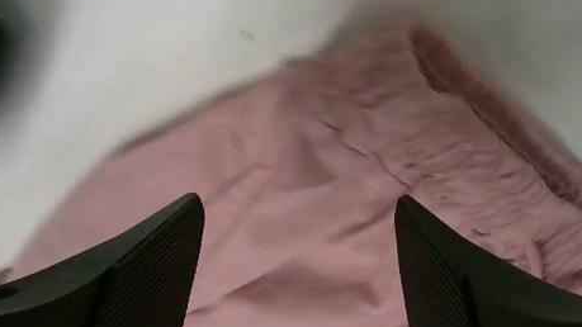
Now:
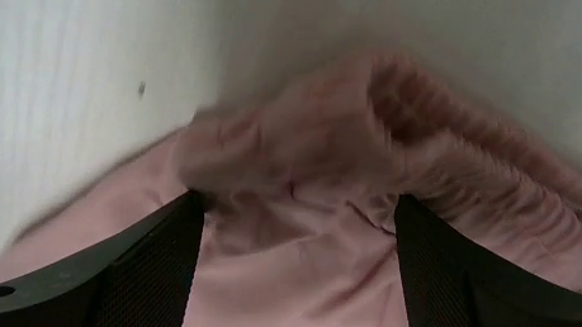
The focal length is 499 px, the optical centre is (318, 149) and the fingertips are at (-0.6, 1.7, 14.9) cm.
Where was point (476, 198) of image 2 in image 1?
[471, 163]
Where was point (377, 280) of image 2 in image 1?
[386, 219]
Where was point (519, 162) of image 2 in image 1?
[503, 125]
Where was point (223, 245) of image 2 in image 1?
[276, 183]
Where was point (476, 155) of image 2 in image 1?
[474, 121]
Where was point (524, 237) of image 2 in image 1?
[504, 196]
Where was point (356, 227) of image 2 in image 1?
[377, 173]
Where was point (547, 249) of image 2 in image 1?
[520, 205]
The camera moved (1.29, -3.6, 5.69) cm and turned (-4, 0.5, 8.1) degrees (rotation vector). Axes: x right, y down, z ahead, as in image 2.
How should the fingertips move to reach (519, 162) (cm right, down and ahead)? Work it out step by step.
Same point in image 1: (503, 125)
Lens distortion: small
Without the rotation = (503, 125) rotated by (4, -0.5, -8.1) degrees = (492, 64)
Parallax in y = 64 - 162 = -98 px
Pixels from centre = 64 - 149 = -85 px
Depth = (focal length × move down - pixels from centre × move ahead) / parallax = (499 × (-3.6) - (-85) × 5.69) / (-98) = (-1796.4 - (-483.65)) / (-98) = -1312.75 / (-98) = 13.4 cm
Right of the camera = (x - centre x) × depth / focal length = (519 - 318) × 13.4 / 499 = 5.4 cm
Down from the camera = (y - centre y) × depth / focal length = (162 - 149) × 13.4 / 499 = 0.3 cm
From the fingertips = (right, down, depth) - fingertips = (5.4, 0.3, 13.4) - (-0.6, 1.7, 14.9) = (6.0, -1.4, -1.5) cm
Is that point where the fingertips would close? no
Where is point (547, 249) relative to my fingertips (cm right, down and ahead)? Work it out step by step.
Same point in image 1: (520, 205)
Lens distortion: small
Without the rotation = (520, 205) rotated by (4, -0.5, -8.1) degrees = (518, 141)
Parallax in y = 141 - 249 = -108 px
Pixels from centre = 141 - 149 = -8 px
Depth = (focal length × move down - pixels from centre × move ahead) / parallax = (499 × (-3.6) - (-8) × 5.69) / (-108) = (-1796.4 - (-45.52)) / (-108) = -1750.88 / (-108) = 16.2 cm
Right of the camera = (x - centre x) × depth / focal length = (547 - 318) × 16.2 / 499 = 7.4 cm
Down from the camera = (y - centre y) × depth / focal length = (249 - 149) × 16.2 / 499 = 3.2 cm
From the fingertips = (right, down, depth) - fingertips = (7.4, 3.2, 16.2) - (-0.6, 1.7, 14.9) = (8.0, 1.5, 1.3) cm
Is that point where the fingertips would close? no
